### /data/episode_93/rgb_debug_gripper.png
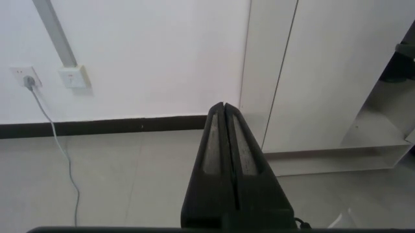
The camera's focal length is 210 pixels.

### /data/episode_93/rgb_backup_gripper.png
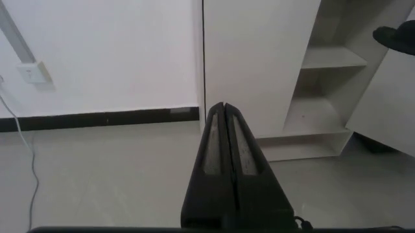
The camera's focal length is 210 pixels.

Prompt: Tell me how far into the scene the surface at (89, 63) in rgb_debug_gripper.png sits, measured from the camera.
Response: Close to 633 mm.

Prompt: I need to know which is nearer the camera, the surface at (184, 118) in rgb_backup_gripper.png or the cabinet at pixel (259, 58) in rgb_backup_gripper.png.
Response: The cabinet at pixel (259, 58) in rgb_backup_gripper.png is the nearer one.

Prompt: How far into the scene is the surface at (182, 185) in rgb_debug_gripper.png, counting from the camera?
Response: 660 mm, roughly.

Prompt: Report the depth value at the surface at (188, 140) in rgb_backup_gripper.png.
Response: 794 mm.

